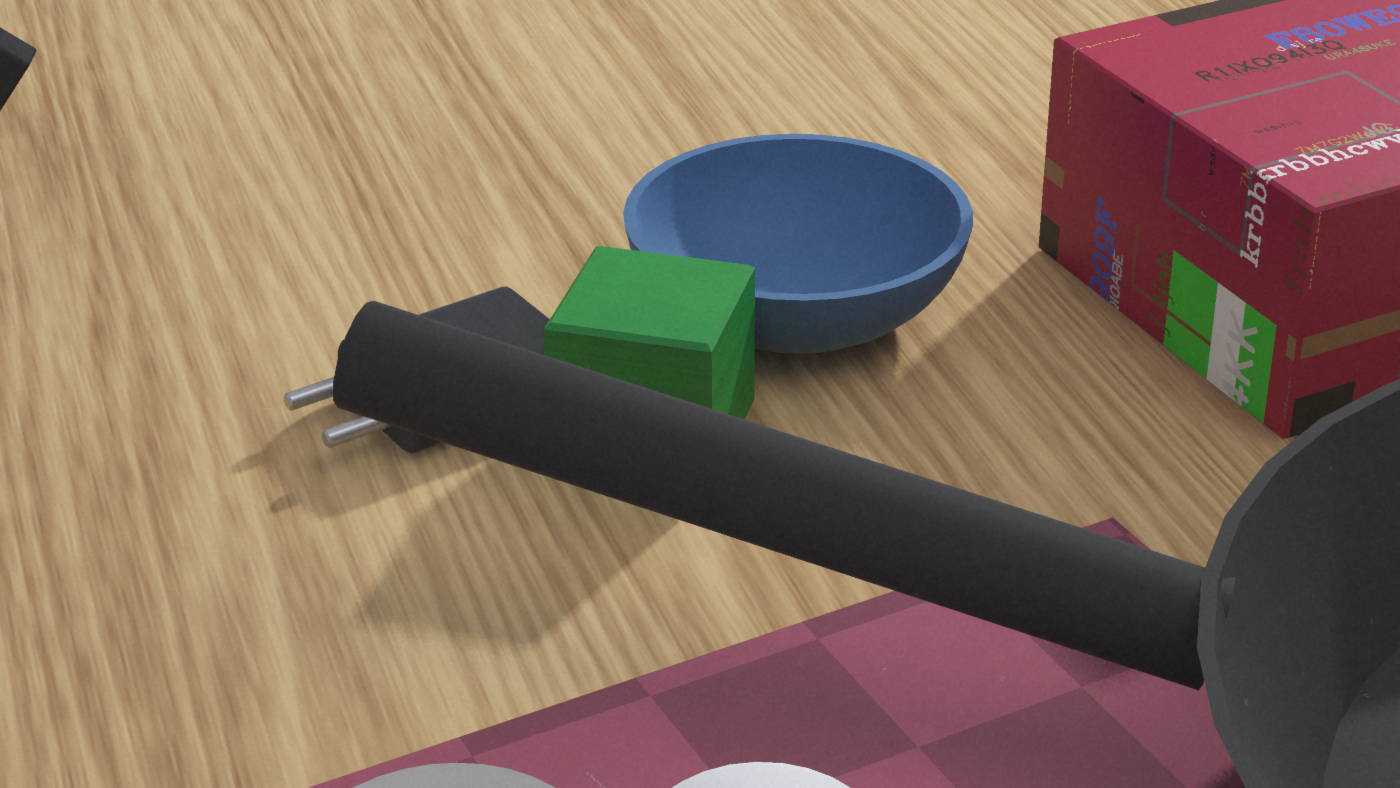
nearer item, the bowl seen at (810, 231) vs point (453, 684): Point (453, 684)
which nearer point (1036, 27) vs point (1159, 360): Point (1159, 360)
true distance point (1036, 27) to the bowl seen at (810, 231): 16.2 centimeters
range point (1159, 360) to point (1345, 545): 11.9 centimeters
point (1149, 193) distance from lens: 60.7 centimeters
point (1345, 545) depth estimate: 50.2 centimeters
